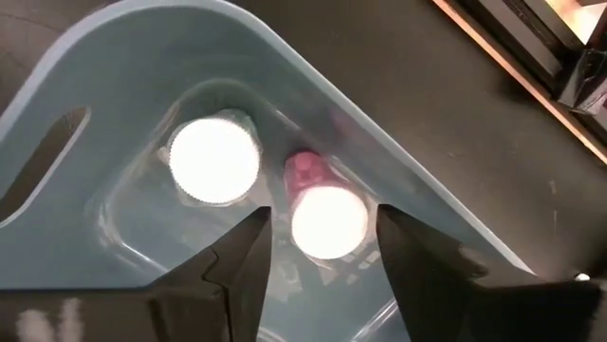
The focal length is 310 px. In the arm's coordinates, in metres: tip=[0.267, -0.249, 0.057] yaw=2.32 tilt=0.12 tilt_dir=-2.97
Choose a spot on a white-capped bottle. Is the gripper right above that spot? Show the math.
White-capped bottle: pixel (329, 220)
Where the gripper would land: (330, 222)
Gap right in the image ≈ -0.001 m
Gap up in the image ≈ 0.001 m
Image right, in the arm's axes = (cos(yaw), sin(yaw)) = (cos(2.32), sin(2.32)) = (-0.681, 0.732)
Image up, in the arm's axes = (-sin(yaw), cos(yaw)) = (-0.732, -0.681)
Move = gap right × image right + gap up × image up = -0.001 × (-0.681, 0.732) + 0.001 × (-0.732, -0.681) = (0.000, -0.001) m
Target = tip + move = (0.267, -0.249) + (0.000, -0.001) = (0.267, -0.250) m
Distance to move = √(0.000² + (-0.001)²) = 0.001 m
Lined up (within 0.02 m)? 0.001 < 0.02, so yes
